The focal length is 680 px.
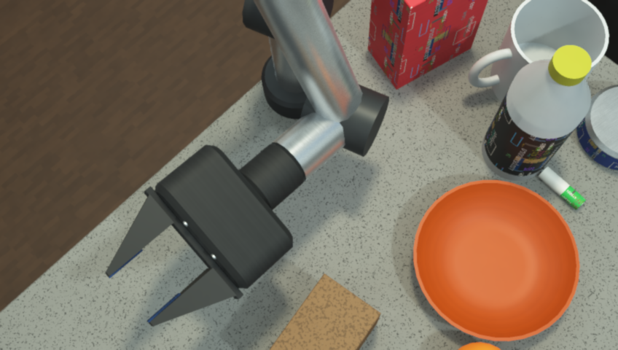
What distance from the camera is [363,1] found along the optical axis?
78.6cm

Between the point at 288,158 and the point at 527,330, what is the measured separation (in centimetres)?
27.5

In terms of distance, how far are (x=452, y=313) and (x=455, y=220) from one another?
0.096 metres

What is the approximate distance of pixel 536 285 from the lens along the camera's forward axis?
663 mm

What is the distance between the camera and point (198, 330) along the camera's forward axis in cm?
66.8

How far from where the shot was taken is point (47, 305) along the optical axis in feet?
2.238

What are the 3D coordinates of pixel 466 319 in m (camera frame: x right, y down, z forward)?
(0.148, 0.136, 0.644)

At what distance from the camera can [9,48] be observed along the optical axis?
1.860 metres

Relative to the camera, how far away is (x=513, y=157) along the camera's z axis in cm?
65.5

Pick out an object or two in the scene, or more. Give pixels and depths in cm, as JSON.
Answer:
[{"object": "battery", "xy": [562, 187], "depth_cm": 68.7}, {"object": "bowl", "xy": [496, 260], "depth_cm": 67.5}, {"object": "bottle", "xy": [538, 114], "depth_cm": 57.8}]

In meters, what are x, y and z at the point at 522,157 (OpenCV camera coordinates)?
(0.202, -0.016, 0.649)

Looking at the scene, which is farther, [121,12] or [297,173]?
[121,12]

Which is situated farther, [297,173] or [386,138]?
[386,138]

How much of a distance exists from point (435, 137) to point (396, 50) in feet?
0.346

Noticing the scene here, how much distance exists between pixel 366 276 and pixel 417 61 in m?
0.227

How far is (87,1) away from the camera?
74.83 inches

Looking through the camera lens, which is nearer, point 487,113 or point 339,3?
point 487,113

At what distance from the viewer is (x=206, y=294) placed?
0.539 metres
